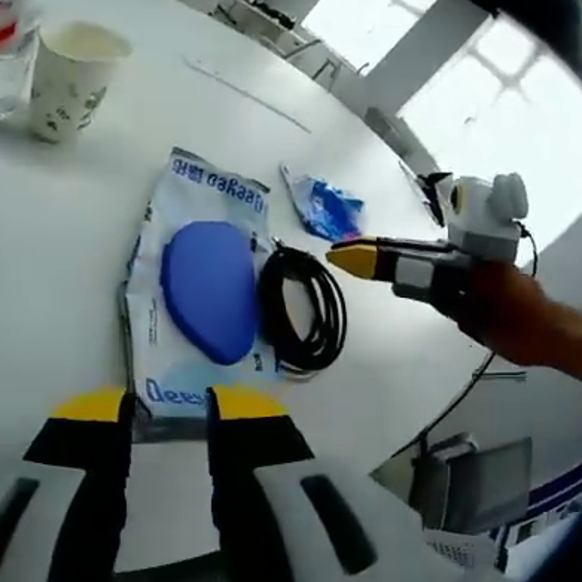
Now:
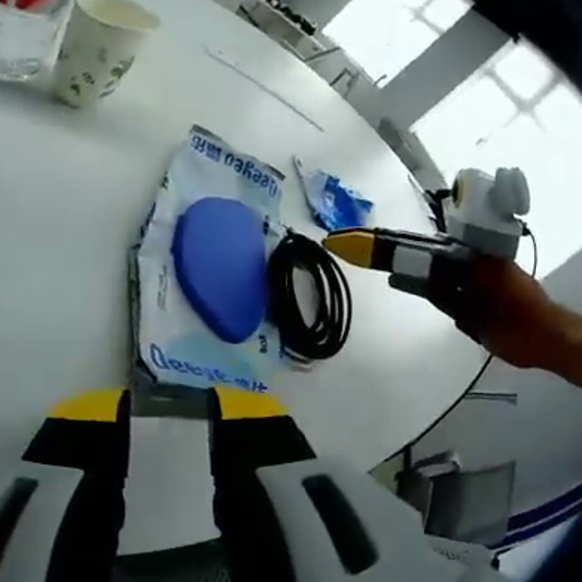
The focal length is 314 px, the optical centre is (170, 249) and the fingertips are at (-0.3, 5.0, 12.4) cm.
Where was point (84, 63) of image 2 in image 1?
[57, 99]
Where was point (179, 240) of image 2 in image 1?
[166, 269]
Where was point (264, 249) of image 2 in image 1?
[253, 267]
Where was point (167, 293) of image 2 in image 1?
[158, 327]
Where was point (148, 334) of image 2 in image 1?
[141, 369]
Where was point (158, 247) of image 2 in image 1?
[146, 282]
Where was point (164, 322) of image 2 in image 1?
[157, 356]
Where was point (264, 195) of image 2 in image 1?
[250, 211]
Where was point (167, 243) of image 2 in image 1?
[155, 275]
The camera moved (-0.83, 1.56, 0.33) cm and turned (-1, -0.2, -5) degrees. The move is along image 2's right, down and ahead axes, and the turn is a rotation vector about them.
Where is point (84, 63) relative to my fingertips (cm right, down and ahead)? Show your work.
In image 1: (57, 99)
Lens distortion: too large to triangulate
Depth ≈ 18.2 cm
Right of the camera ≈ -5.9 cm
Down from the camera ≈ -12.7 cm
From the fingertips = (right, down, depth) − fingertips = (-5.9, -12.7, 18.2) − (-0.3, 5.0, 12.4) = (-5.6, -17.7, 5.8) cm
Is that point where the fingertips would close? no
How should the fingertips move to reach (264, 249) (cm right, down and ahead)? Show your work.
In image 1: (253, 267)
Lens distortion: small
Corrected for the turn = (253, 267) rotated by (1, 0.2, 5) degrees = (252, 269)
Parallax in y = 269 − 249 = 20 px
Pixels from centre = 269 − 249 = 20 px
Depth = (focal length × move down − pixels from centre × move ahead) ÷ parallax = (314 × 1.56 − 20 × 0.33) ÷ 20 = (489.84 − 6.6) ÷ 20 = 483.24 ÷ 20 = 24.2 cm
Right of the camera ≈ 7.4 cm
Down from the camera ≈ 0.0 cm
From the fingertips = (right, down, depth) − fingertips = (7.4, 0.0, 24.2) − (-0.3, 5.0, 12.4) = (7.7, -5.0, 11.8) cm
Is that point where the fingertips would close? no
